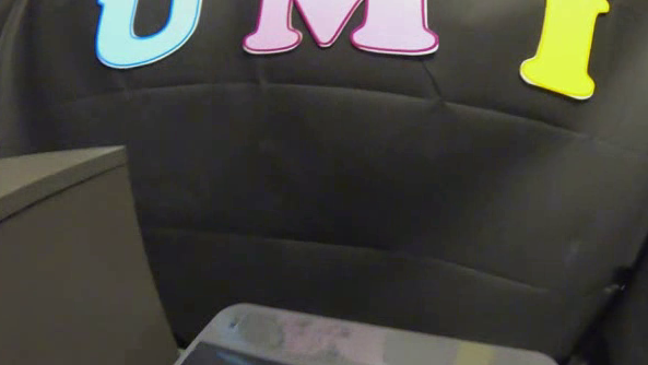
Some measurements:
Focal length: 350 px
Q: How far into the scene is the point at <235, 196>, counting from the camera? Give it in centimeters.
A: 74.2 cm
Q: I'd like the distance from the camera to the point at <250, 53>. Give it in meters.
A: 0.653 m
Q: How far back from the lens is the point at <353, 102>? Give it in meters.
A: 0.638 m
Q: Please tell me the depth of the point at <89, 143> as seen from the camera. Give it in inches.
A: 31.2 in
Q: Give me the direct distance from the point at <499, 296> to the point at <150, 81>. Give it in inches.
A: 38.2 in
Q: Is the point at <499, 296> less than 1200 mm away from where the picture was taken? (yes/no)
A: yes
